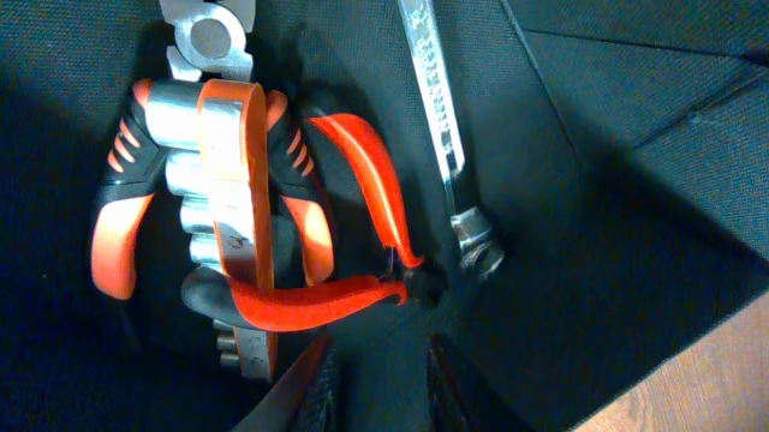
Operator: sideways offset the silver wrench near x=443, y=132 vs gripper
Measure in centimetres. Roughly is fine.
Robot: 2 to the right
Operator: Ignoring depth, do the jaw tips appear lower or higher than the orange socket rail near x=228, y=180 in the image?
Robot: lower
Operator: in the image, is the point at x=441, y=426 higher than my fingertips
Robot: no
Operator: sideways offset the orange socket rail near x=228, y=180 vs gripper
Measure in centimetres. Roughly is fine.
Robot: 4 to the left
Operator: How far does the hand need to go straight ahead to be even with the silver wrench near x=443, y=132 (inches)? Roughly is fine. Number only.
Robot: 3
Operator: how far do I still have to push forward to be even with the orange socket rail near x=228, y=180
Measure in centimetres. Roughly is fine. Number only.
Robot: 2
